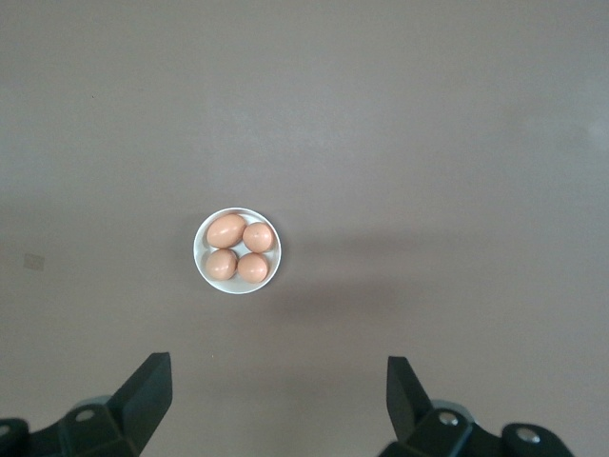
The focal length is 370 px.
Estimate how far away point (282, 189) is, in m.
0.539
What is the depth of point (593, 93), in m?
0.523
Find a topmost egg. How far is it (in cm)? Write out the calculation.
Pixel: (225, 232)
Edges: (207, 231), (243, 231)
Apparent span = 243 - 207 = 36 px
Actual span ≈ 4.8 cm
Depth = focal length × actual span / apparent span = 370 × 4.8 / 36 = 49.3 cm
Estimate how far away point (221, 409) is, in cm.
58.4
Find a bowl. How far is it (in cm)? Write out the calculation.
Pixel: (235, 285)
Edges: (193, 250), (281, 250)
Apparent span = 281 - 193 = 88 px
Actual span ≈ 12.2 cm
Depth = focal length × actual span / apparent span = 370 × 12.2 / 88 = 51.3 cm
